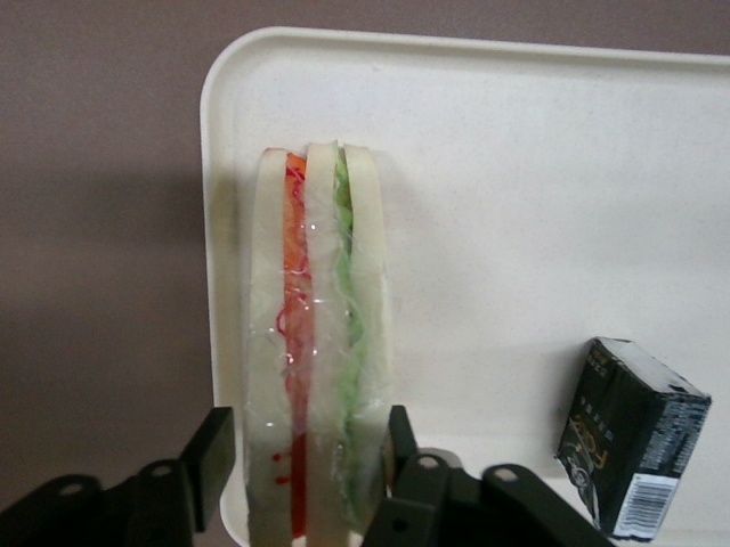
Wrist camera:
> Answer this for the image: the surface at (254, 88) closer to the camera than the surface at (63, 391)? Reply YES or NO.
YES
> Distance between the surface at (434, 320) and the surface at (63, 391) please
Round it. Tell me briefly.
My estimate is 0.20 m.
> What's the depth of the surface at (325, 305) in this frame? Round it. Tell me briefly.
It's roughly 0.13 m from the lens.
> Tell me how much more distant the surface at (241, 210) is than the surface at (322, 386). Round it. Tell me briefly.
Around 0.07 m deeper.
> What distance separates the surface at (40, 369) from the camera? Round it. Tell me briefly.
0.23 m from the camera.
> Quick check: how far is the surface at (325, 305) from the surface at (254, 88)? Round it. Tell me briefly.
Roughly 0.11 m.
